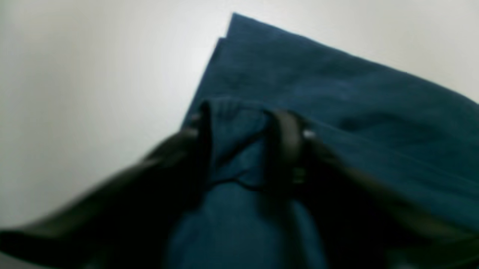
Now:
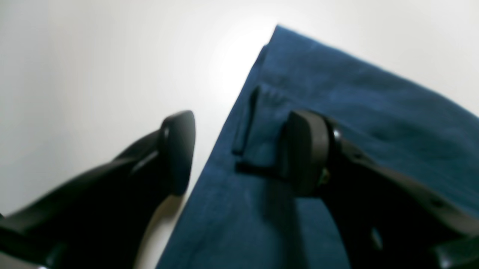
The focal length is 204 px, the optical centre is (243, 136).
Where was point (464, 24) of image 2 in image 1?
out of view
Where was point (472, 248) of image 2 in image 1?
on the gripper
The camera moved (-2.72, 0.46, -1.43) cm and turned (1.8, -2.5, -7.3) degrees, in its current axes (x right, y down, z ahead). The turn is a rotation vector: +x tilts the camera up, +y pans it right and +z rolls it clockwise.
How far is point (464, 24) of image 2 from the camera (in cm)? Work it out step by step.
Match in image 1: out of view, so can't triangulate
Depth ~ 17.4 cm
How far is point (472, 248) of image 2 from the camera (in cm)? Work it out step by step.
Match in image 1: it moves with the camera, so can't triangulate
Depth ~ 4.1 cm
